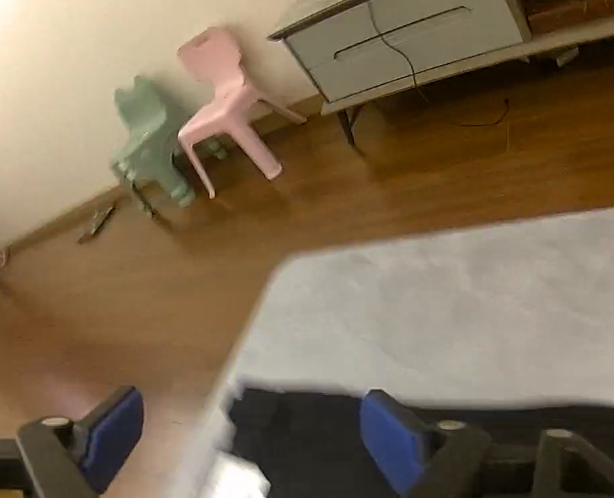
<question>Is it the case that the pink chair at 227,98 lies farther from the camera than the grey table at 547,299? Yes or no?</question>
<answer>Yes.</answer>
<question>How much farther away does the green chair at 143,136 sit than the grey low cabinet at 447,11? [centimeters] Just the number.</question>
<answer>96</answer>
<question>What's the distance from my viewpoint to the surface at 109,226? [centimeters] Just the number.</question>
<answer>254</answer>
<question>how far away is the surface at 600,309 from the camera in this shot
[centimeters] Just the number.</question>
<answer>27</answer>
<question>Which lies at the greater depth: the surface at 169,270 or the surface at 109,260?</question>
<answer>surface at 109,260</answer>
